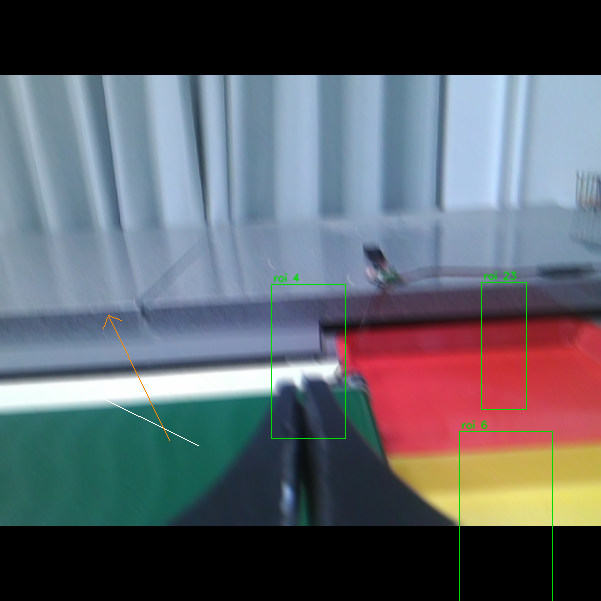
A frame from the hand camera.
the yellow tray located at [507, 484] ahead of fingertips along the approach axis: 197 mm
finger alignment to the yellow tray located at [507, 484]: Right 163 mm; down 205 mm
